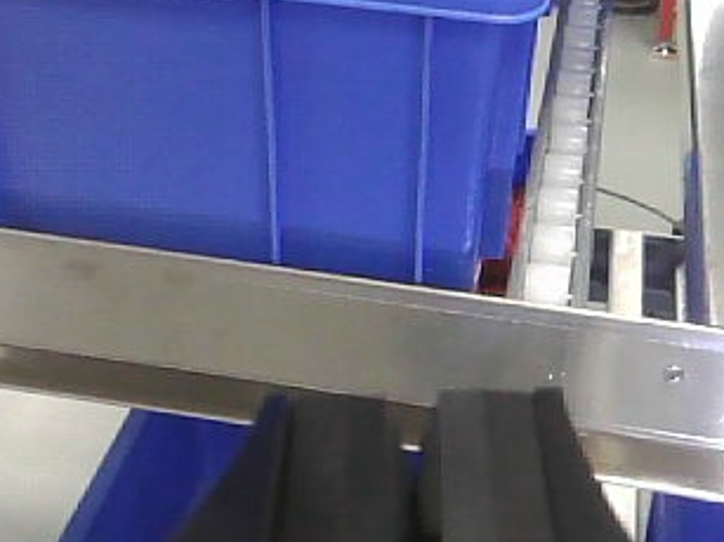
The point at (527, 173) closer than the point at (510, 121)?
no
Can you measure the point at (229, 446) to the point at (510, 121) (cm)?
roughly 72.3 cm
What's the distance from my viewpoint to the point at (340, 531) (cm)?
roughly 9.8 cm
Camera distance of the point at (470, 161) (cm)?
roughly 48.6 cm
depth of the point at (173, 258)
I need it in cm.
roughly 53.4 cm
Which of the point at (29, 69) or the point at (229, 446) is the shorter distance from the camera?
the point at (29, 69)
